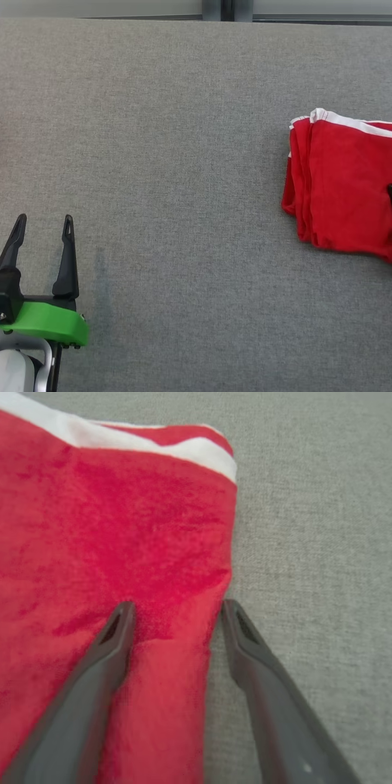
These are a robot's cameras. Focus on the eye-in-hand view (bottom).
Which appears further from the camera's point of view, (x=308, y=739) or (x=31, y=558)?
(x=31, y=558)

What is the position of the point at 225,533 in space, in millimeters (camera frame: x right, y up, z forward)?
(11, 21, 106)

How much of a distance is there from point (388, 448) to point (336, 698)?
0.144 metres

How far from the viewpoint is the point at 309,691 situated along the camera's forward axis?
90 millimetres

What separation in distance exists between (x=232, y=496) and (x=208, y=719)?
3.22 inches

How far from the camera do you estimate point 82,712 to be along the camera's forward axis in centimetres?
6.4

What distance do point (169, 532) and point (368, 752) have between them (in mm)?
95

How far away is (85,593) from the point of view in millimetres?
99

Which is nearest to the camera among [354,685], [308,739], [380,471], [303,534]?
[308,739]

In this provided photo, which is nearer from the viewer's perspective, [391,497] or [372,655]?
[372,655]

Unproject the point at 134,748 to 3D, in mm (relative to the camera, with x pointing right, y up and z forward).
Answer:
(-17, -45, 73)

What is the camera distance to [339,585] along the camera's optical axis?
11.0cm

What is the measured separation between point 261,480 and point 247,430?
0.047 meters

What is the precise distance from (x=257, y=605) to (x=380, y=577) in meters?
0.051

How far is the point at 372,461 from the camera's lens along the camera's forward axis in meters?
0.149

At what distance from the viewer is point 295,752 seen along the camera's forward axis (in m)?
0.061

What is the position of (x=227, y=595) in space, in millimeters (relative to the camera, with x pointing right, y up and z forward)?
(12, -3, 106)

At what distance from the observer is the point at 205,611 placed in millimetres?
97

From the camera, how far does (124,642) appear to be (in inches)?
3.34

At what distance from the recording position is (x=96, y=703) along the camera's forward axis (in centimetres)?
6.8

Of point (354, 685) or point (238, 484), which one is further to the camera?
point (238, 484)

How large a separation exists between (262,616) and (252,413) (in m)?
0.142

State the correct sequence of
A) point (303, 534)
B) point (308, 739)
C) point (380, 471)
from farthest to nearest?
point (380, 471) → point (303, 534) → point (308, 739)
